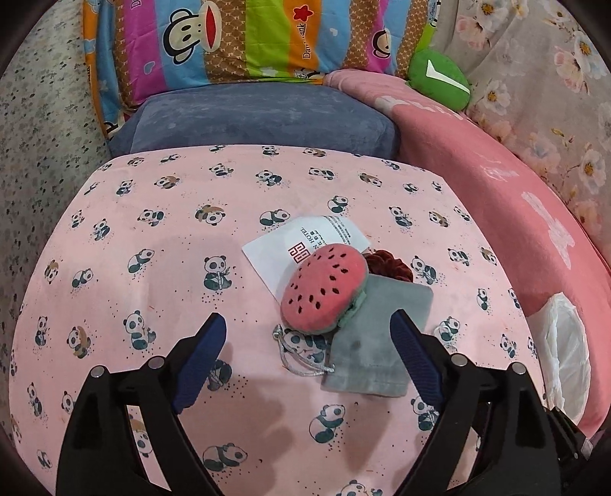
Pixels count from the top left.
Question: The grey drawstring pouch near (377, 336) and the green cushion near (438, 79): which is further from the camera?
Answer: green cushion

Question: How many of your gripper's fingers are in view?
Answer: Two fingers

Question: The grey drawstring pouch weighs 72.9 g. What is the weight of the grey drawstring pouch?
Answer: 72.9 g

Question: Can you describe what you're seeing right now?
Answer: My gripper is over a pink panda-print surface holding a watermelon-like plush item, a grey pouch, a dark red scrunchie and a white paper, with colourful bedding and a flowered curtain behind.

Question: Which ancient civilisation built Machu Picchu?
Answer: The Inca

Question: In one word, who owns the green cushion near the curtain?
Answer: Unknown

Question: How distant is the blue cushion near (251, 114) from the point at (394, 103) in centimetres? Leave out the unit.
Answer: 43.9

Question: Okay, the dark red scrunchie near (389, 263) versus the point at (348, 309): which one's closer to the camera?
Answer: point at (348, 309)

